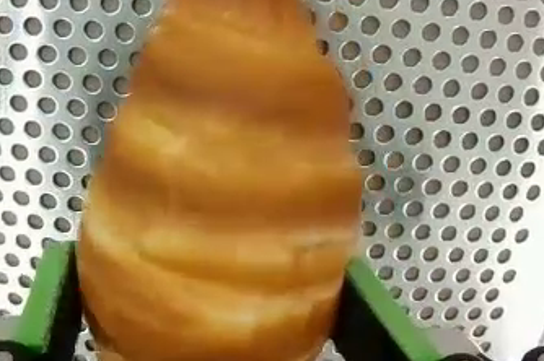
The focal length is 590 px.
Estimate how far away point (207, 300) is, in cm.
10.6
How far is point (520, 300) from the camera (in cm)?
16.3
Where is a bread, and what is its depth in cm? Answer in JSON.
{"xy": [217, 239], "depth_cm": 10.5}
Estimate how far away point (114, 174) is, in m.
0.114
